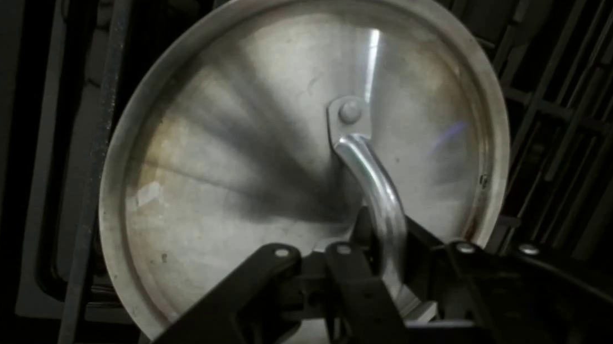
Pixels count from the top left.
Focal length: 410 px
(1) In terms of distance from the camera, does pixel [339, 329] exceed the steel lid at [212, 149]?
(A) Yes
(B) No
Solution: B
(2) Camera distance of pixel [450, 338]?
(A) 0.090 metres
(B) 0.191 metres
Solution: A
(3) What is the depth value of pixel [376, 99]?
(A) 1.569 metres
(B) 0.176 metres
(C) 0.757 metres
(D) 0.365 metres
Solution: B
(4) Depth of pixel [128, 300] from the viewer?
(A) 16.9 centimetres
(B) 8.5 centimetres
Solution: A
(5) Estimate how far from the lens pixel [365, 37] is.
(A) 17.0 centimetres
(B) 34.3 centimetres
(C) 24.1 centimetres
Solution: A
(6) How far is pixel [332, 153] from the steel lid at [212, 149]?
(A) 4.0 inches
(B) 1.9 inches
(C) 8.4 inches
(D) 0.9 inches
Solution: B
